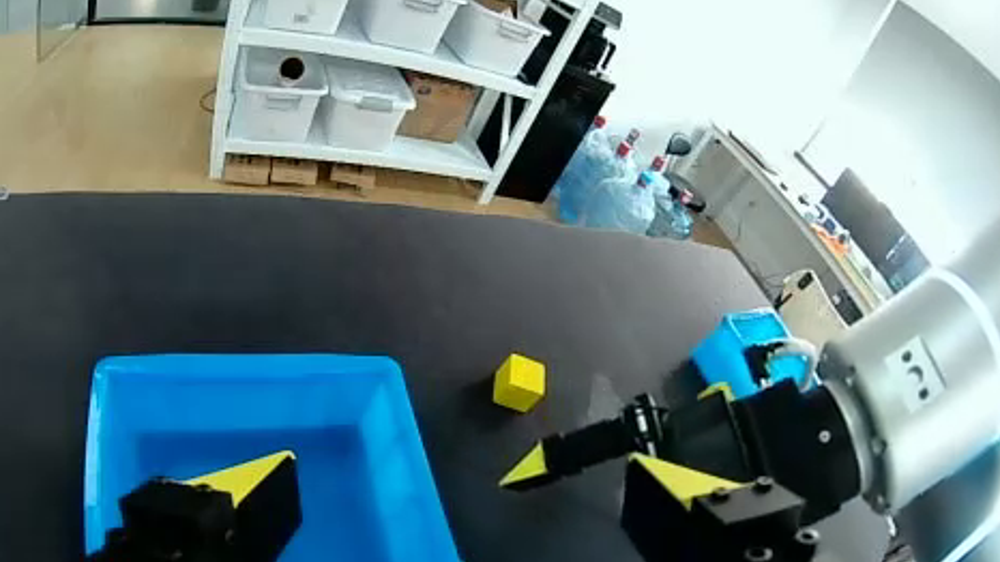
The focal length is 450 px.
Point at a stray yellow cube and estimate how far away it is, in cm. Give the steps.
Pixel: (518, 385)
Edges: (519, 355), (519, 410)
Size in the image = 410 - 355 = 55 px
True size ≈ 4.4 cm
Depth = focal length × true size / size in the image = 450 × 4.4 / 55 = 36.0 cm
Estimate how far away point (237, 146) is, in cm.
133.6
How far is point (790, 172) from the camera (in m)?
2.73
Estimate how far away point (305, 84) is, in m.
1.28
